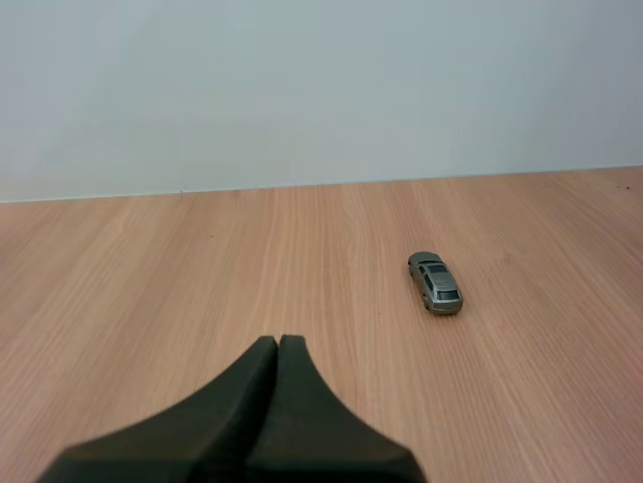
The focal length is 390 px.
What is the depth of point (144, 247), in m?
0.396
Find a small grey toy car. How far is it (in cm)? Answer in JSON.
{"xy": [436, 284], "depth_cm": 29.6}
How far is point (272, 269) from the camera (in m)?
0.355
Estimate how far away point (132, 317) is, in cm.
31.3
